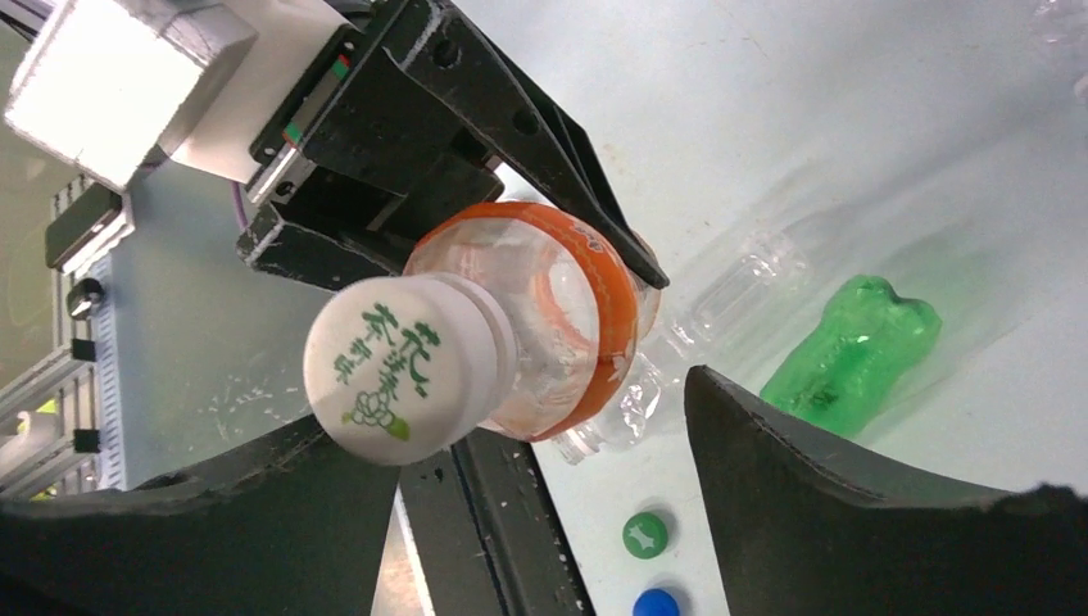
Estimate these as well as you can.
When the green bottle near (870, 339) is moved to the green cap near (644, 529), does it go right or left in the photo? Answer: left
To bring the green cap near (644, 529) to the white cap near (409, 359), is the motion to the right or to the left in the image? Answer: left
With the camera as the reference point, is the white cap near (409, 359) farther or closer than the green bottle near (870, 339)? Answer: closer
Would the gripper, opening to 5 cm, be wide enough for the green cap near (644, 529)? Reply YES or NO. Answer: YES
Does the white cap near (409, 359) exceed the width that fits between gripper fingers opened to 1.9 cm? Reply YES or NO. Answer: YES
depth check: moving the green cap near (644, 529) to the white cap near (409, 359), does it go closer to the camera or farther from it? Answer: closer
